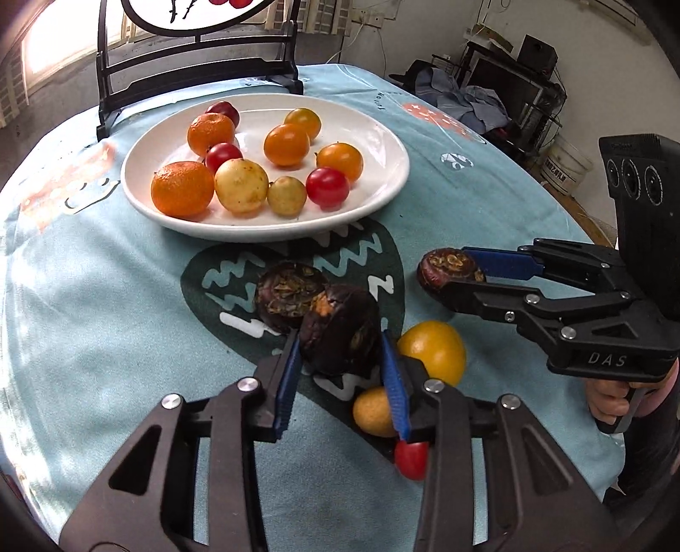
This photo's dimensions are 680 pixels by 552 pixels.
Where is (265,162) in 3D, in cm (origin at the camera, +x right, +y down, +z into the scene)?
(-6.7, -9.7, 21.6)

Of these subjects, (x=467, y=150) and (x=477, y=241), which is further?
(x=467, y=150)

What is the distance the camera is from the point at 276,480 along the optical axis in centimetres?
8.8

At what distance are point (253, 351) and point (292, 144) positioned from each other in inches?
6.35

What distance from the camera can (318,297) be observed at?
110mm

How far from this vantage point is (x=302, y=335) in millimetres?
106

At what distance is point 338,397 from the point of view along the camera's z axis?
0.120 m

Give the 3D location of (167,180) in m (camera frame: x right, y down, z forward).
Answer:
(-0.107, -0.055, 0.129)

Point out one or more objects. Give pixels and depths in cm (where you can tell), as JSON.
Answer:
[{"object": "dark mangosteen", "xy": [340, 338], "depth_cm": 10.6}, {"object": "teal cloth", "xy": [106, 318]}, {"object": "yellow fruit", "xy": [432, 350], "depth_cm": 10.8}, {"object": "red tomato", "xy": [411, 458], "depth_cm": 8.8}]

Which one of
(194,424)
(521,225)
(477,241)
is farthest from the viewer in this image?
(521,225)

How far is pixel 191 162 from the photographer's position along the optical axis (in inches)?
5.61

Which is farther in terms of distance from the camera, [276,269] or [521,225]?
[521,225]

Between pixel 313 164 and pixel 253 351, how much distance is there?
17.2 cm

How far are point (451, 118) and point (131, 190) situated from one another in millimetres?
577

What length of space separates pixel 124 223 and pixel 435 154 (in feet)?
1.098

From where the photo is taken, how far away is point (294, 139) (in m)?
0.194

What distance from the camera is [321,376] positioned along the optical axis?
0.411ft

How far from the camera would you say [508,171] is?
0.341 meters
